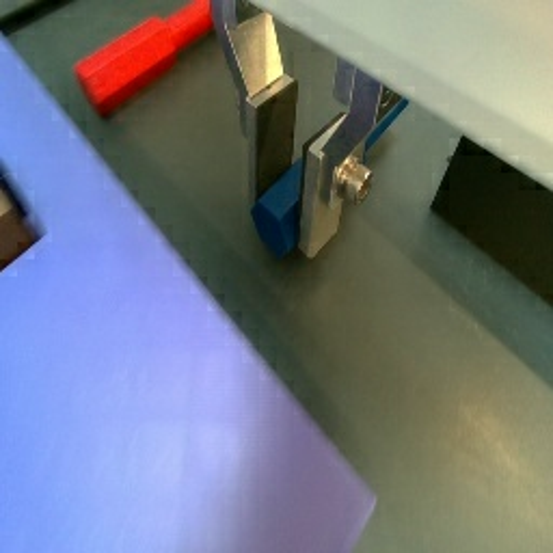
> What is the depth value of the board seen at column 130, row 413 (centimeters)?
7.6 cm.
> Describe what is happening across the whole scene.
Two metal gripper fingers reach down from the top and close around a blue, bar-like object above a dull grey-green surface. A red object with a thicker faceted end lies at the upper left, and a black shape sits at the right. A large, smooth bluish-purple panel fills the lower left.
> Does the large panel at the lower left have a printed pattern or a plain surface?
It has a plain, smooth surface with a soft blue-to-purple sheen.
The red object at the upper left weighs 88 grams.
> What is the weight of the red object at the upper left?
88 grams
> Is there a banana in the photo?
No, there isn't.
